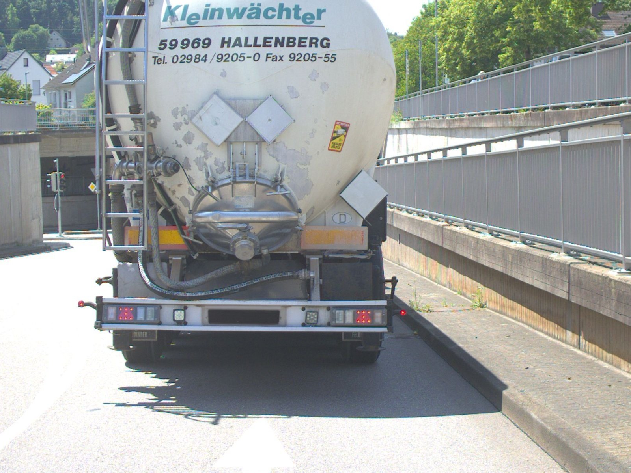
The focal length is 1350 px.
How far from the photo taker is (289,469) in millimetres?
7952

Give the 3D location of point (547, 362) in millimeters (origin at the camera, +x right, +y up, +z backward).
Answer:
(2052, -1113, -12022)

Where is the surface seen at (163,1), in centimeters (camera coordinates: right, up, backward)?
(-121, 185, -1066)

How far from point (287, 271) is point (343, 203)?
2.40 ft

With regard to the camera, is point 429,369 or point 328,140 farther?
point 429,369

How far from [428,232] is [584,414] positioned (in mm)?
17382

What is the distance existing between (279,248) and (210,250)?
608 millimetres

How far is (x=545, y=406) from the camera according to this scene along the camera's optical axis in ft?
31.4

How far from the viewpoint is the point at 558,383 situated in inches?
418

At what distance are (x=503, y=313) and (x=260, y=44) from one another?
25.8ft

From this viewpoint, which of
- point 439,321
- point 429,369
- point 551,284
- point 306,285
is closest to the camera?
point 306,285

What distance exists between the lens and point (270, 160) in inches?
410

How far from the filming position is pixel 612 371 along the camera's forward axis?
1118cm

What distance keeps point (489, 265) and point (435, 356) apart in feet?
16.9

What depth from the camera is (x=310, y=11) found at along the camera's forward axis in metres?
10.5

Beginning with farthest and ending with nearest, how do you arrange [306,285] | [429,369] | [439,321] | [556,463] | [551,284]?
1. [439,321]
2. [551,284]
3. [429,369]
4. [306,285]
5. [556,463]

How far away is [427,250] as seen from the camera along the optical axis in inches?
1090

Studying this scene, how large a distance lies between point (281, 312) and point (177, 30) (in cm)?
234

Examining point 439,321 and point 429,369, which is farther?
point 439,321

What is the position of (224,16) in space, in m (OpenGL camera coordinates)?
(-0.71, 1.70, -10.49)

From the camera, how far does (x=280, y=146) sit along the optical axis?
10.4 meters

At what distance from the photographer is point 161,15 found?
10598 millimetres
